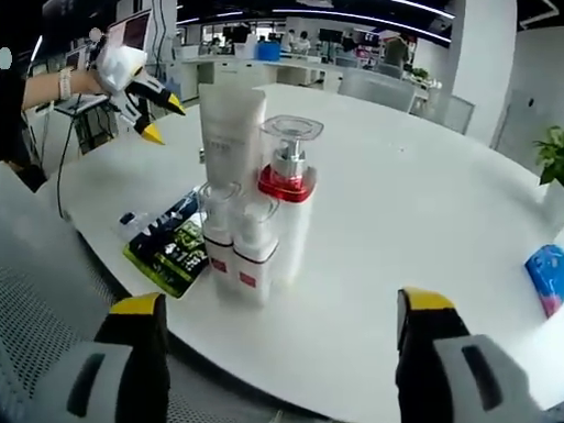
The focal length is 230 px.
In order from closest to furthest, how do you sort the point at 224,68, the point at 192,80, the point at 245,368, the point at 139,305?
the point at 139,305 < the point at 245,368 < the point at 224,68 < the point at 192,80

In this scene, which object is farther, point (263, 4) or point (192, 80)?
point (263, 4)

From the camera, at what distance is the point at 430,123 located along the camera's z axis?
32.95 inches

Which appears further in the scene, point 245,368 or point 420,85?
point 420,85

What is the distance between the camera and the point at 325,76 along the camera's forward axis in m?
2.107

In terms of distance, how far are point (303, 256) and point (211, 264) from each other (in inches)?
4.50

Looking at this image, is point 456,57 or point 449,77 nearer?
point 456,57

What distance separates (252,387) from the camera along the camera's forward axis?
0.154 m

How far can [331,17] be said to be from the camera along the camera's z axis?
12.735ft

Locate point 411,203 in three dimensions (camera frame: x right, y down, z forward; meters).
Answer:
(0.227, -0.010, 0.361)

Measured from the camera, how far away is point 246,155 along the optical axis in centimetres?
15.6

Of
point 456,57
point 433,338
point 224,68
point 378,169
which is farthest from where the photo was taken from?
point 224,68

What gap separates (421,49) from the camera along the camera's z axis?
134.72 inches

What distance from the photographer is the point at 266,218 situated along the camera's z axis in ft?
0.480

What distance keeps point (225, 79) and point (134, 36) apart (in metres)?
2.518

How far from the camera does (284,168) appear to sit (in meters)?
0.153

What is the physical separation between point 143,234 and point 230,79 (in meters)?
2.970

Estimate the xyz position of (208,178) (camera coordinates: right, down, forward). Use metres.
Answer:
(-0.061, -0.027, 0.182)

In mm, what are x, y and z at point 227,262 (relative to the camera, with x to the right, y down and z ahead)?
(-44, 42, 182)

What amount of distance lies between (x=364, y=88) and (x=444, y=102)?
0.909 m

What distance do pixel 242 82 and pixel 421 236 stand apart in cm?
289.1

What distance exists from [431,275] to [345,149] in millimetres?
343

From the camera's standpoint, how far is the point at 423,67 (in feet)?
11.841
